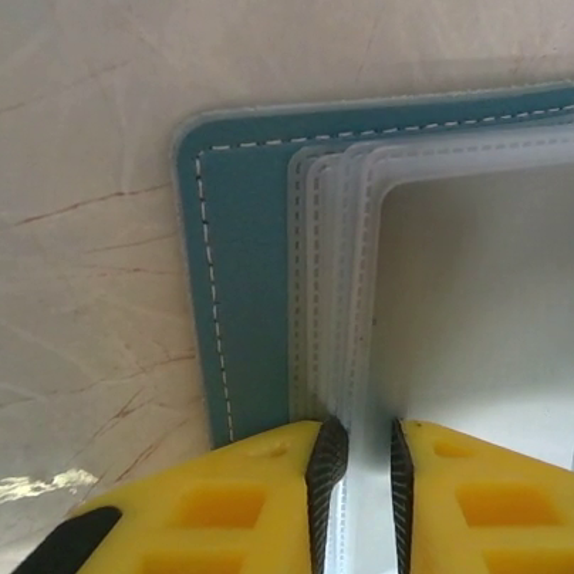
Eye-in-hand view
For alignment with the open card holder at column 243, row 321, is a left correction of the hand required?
yes
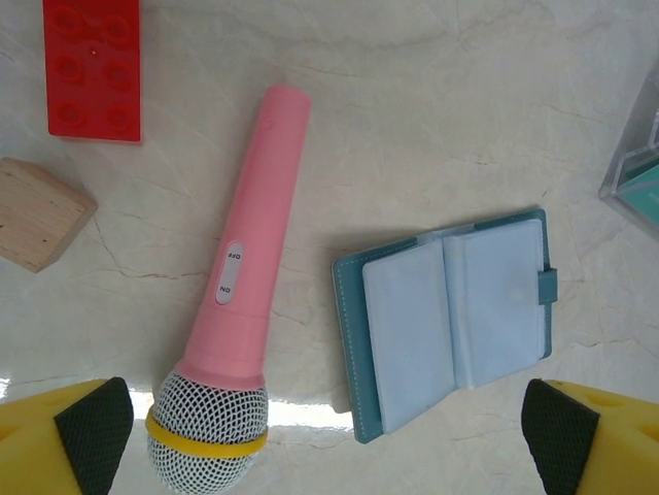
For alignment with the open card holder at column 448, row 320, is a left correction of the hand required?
no
